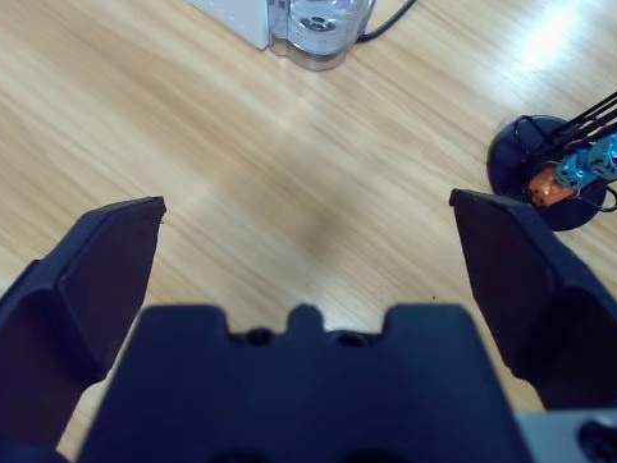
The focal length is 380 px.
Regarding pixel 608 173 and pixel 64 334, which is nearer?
pixel 64 334

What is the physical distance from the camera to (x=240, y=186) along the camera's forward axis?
0.334 m

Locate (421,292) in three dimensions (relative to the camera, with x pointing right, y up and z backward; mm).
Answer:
(97, -52, -329)

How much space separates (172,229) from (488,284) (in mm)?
275

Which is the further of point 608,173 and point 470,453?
point 608,173

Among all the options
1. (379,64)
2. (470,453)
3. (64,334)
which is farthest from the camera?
(379,64)

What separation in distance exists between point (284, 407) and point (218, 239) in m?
0.285

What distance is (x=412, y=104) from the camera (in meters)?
0.361

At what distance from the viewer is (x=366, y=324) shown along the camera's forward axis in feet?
1.055

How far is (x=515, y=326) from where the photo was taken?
9.1 centimetres

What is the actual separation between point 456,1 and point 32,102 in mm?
420

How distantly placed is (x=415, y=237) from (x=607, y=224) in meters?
0.184

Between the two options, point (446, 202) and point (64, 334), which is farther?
point (446, 202)

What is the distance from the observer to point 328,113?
0.353 meters

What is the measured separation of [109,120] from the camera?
1.101ft

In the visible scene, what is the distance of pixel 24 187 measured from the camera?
320mm

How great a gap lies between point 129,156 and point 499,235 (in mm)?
318

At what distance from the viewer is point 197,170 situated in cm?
33.4

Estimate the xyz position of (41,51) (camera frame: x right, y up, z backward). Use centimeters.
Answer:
(-24.7, 16.6, -34.2)

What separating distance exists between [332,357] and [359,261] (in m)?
0.278

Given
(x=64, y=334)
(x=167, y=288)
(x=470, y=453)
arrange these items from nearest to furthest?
(x=470, y=453), (x=64, y=334), (x=167, y=288)

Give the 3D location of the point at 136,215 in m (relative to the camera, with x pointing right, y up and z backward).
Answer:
(-0.049, 0.005, -0.107)

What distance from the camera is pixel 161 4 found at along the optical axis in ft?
1.181
